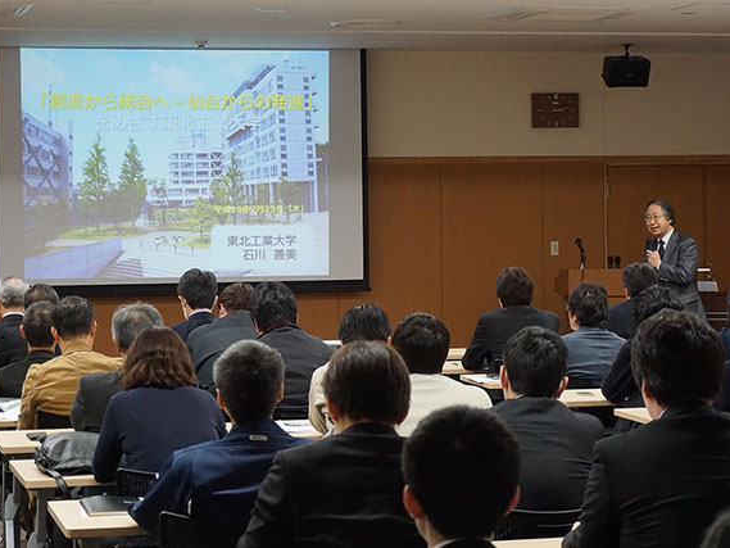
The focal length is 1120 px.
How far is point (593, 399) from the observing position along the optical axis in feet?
18.0

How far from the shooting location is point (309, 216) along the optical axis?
10918 millimetres

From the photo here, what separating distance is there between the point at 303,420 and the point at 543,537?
206cm

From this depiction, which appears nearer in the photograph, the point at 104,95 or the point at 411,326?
the point at 411,326

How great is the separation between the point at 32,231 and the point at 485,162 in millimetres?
4501

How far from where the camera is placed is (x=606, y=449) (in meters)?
2.47

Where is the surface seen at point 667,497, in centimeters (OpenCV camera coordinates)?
(65, 48, 242)

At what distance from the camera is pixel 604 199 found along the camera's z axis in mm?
11708

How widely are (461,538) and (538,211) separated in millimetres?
10046

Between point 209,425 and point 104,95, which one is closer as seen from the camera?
point 209,425

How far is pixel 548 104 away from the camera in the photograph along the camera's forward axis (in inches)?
450

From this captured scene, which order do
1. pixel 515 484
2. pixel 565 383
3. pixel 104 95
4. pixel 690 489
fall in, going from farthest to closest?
pixel 104 95
pixel 565 383
pixel 690 489
pixel 515 484

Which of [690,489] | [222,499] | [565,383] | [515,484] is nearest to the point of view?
[515,484]

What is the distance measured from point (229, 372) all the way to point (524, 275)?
416cm

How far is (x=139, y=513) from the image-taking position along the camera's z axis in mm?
3100

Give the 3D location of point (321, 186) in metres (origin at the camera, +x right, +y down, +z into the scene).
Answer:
(-0.42, -0.85, 10.93)

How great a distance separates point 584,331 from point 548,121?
573cm

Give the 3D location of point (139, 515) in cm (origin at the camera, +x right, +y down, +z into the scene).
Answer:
(-62, 67, 310)

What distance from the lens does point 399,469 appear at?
2.47m

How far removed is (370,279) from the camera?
11.3 meters

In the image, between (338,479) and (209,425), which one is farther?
(209,425)

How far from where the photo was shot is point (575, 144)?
11578mm

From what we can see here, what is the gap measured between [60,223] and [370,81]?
3295 millimetres
